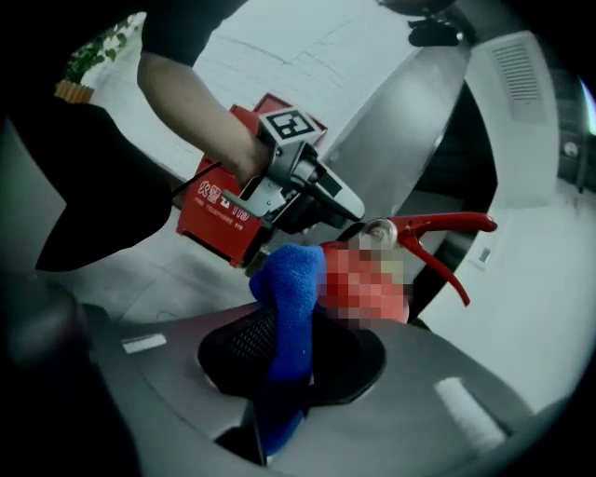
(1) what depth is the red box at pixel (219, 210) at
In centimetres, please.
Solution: 51.5 centimetres.
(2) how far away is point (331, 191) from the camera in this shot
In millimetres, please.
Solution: 175 millimetres.
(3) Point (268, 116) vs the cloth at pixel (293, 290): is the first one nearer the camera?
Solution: No.
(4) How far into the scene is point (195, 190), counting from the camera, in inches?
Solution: 19.0 inches.
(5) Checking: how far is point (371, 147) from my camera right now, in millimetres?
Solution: 482 millimetres.
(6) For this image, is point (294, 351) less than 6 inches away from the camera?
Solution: Yes.
